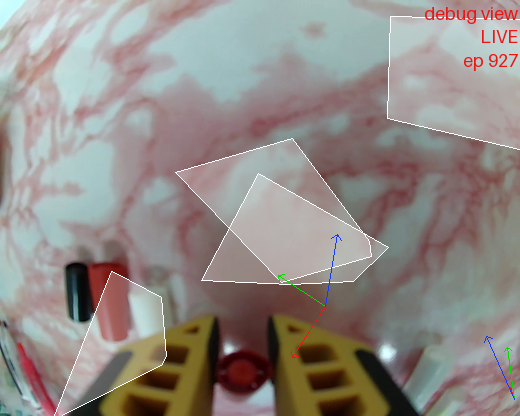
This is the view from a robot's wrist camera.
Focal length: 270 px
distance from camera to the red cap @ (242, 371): 3 inches
